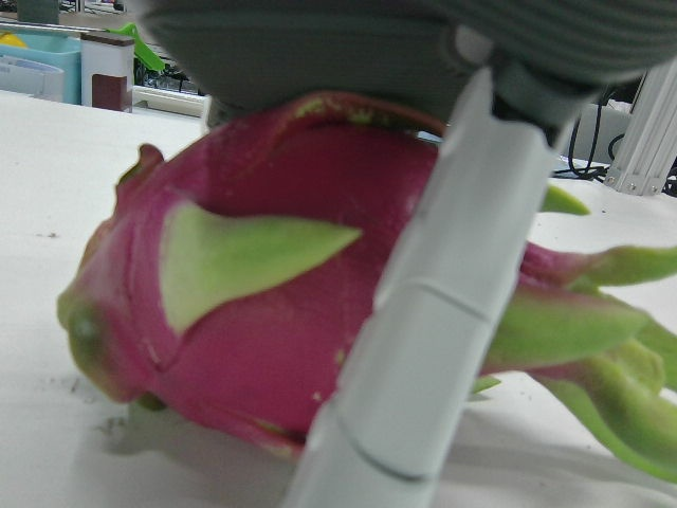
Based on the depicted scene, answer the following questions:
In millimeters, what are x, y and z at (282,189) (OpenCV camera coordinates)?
(-11, -12, 94)

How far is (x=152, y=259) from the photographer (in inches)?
4.05

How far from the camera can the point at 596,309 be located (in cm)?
10.7

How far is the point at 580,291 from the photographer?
129 mm

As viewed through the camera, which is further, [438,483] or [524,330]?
[438,483]

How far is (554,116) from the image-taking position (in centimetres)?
6.6

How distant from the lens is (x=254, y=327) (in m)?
0.11

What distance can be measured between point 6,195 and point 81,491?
22.1cm

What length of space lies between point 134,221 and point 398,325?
6.8cm

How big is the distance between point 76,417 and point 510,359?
129 mm

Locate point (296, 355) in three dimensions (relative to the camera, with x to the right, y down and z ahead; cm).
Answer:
(-1.0, 2.3, 10.8)

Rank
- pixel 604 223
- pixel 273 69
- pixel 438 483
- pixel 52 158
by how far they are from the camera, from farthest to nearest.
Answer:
1. pixel 604 223
2. pixel 52 158
3. pixel 438 483
4. pixel 273 69

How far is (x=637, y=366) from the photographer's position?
137mm

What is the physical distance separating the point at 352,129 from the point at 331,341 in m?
0.04

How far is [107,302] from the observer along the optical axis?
0.11 metres

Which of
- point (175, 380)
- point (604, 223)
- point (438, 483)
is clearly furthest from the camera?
point (604, 223)

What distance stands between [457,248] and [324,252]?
0.114ft

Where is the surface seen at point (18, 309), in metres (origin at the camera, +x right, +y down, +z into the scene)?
(-0.127, 0.023, 0.192)

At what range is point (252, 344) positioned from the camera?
109 millimetres

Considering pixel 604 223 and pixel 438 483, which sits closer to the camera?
pixel 438 483

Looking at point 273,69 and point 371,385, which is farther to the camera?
point 273,69

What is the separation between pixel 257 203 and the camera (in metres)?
0.10

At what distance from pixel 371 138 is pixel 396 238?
2.0cm
